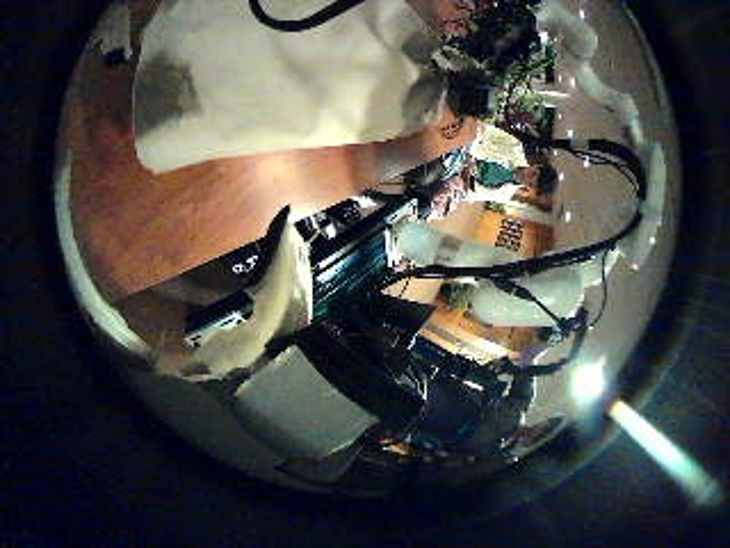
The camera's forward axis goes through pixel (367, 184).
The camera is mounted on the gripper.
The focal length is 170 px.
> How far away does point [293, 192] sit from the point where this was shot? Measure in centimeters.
18 cm
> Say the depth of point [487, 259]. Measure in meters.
0.28 m
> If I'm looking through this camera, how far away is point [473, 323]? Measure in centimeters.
297 cm
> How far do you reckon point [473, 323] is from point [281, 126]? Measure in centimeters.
512 cm
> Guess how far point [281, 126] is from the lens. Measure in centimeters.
14 cm
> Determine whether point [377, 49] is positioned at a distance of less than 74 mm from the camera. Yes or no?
no
